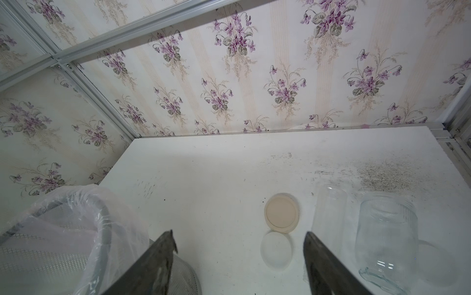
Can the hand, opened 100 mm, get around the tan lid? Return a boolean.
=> True
